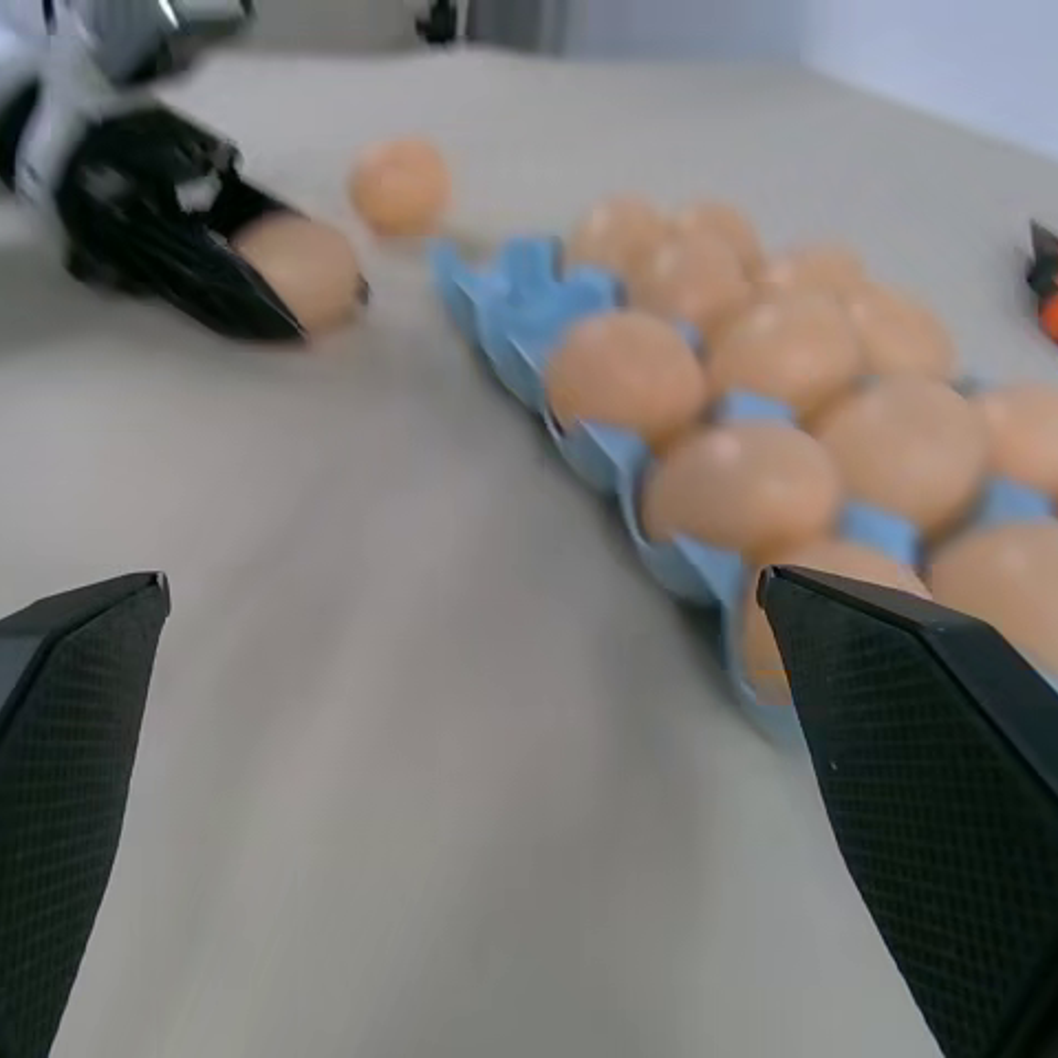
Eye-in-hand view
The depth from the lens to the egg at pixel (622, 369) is 235 millimeters.
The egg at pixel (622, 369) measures 44 millimeters across.
